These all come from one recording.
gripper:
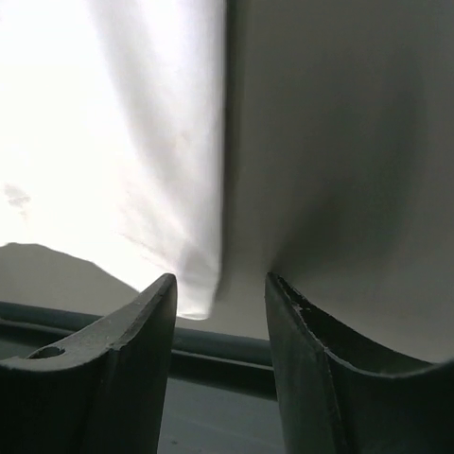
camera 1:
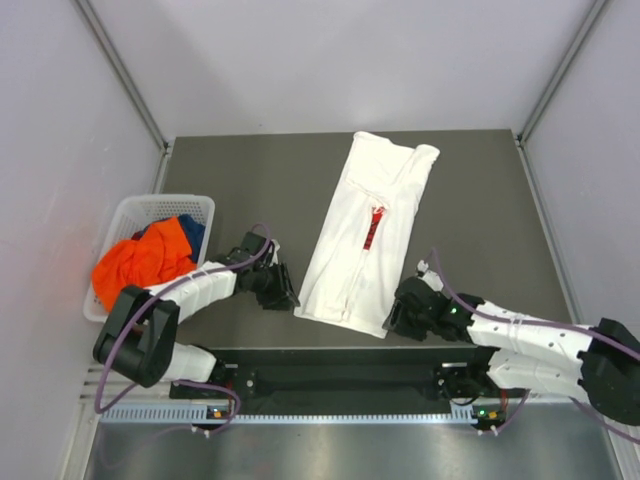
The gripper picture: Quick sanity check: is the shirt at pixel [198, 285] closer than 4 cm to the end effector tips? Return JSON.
{"answer": true}
